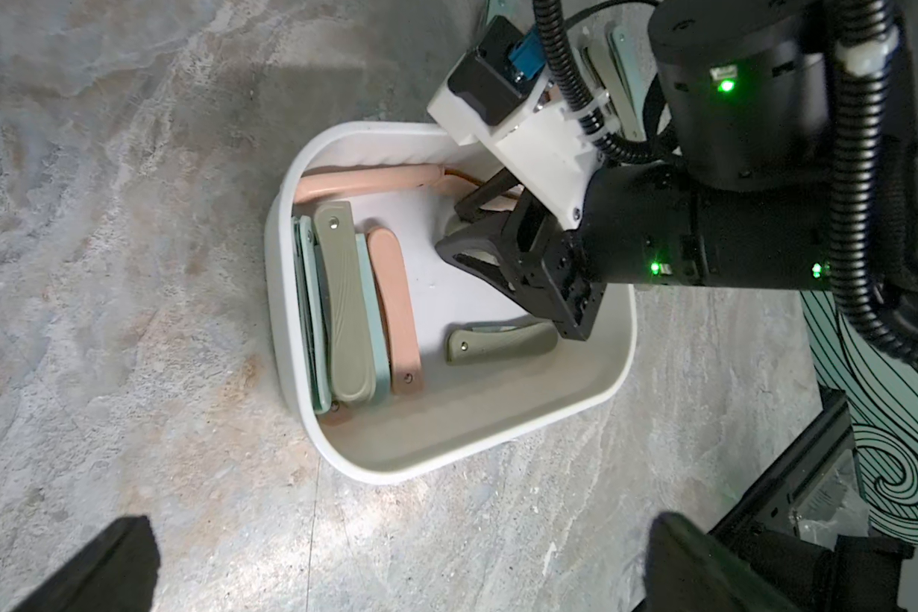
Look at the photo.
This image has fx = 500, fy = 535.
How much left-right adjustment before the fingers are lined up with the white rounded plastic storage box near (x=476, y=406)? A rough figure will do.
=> Right 5 centimetres
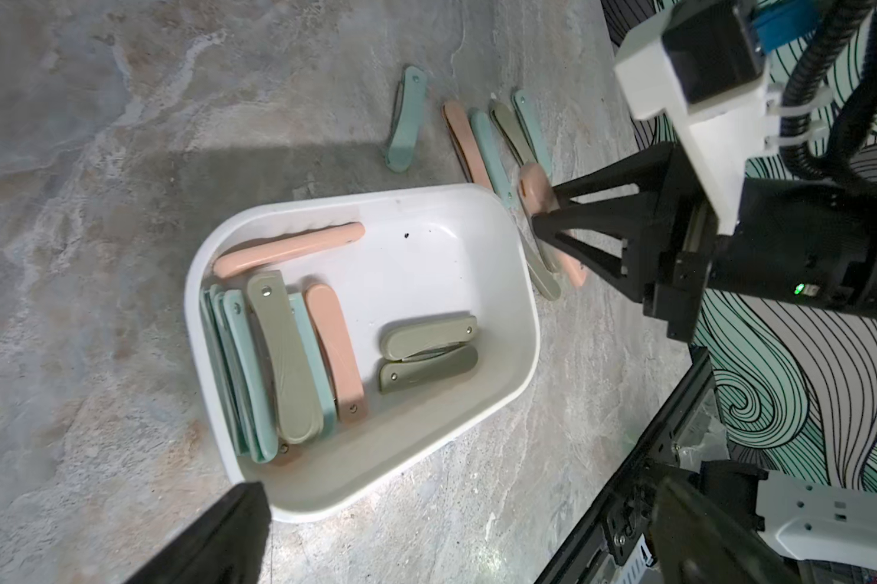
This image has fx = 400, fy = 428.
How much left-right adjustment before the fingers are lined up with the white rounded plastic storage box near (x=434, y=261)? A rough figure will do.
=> Left 2 centimetres
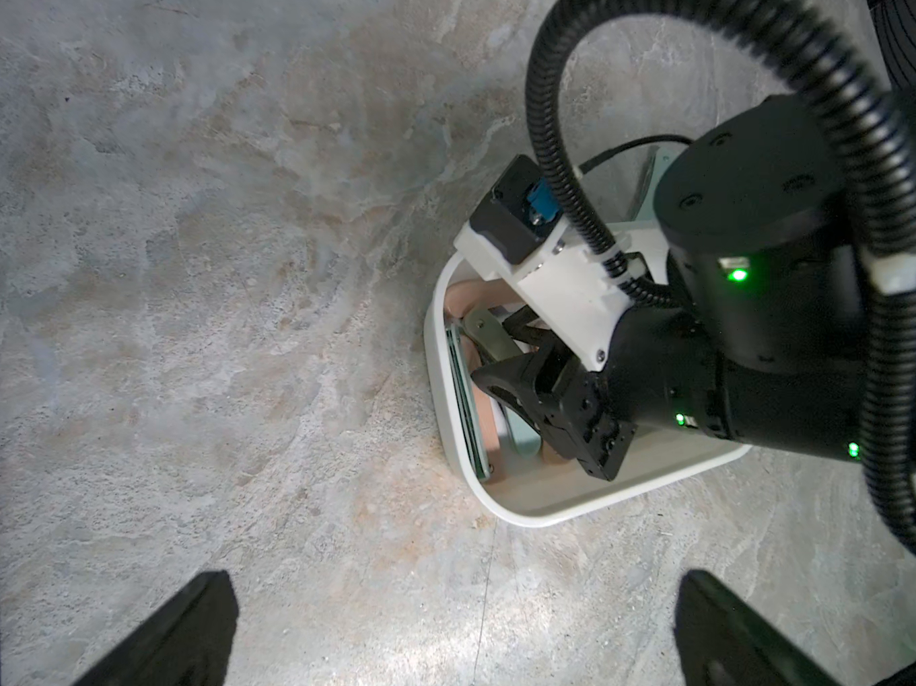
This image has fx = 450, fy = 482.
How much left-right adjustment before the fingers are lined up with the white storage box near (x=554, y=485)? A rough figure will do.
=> Right 7 centimetres
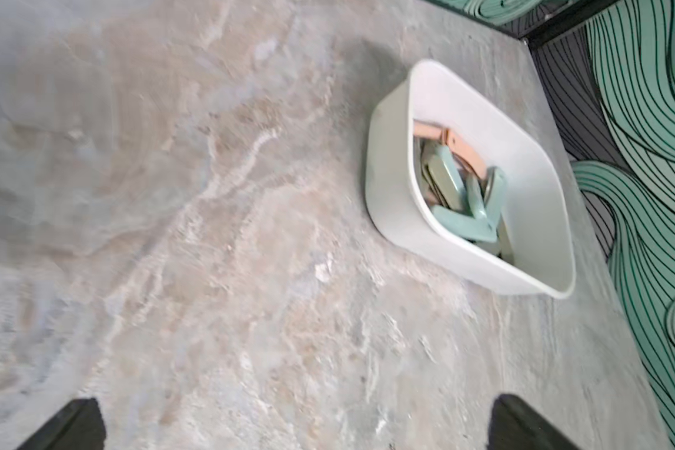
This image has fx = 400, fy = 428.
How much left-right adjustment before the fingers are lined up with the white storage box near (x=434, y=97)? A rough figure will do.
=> Right 15 centimetres
